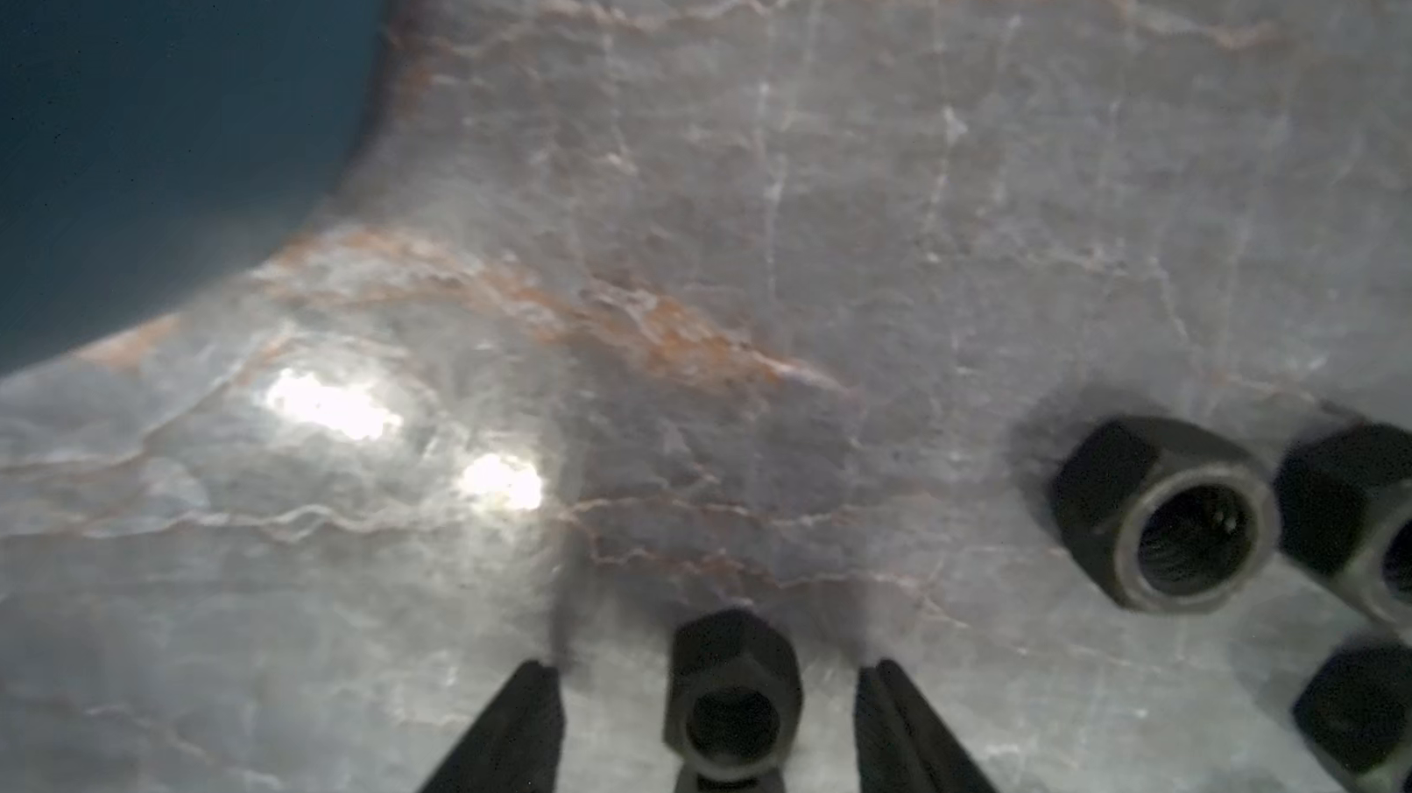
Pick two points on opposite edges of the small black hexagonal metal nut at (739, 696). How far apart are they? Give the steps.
Real size ≈ 2.0 cm
Edge pixels: (668, 689), (801, 703)
Size in the image = √((801 - 668)² + (703 - 689)²) = 134 px
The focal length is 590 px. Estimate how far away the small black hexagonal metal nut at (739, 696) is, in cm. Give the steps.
Distance = focal length × real size / size in the image = 590 × 2.0 / 134 = 8.8 cm
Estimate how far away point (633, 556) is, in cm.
9.4
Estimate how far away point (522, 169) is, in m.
0.078
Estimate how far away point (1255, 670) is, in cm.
10.2
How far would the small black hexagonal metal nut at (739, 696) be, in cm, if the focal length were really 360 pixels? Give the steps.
Distance = focal length × real size / size in the image = 360 × 2.0 / 134 = 5.4 cm
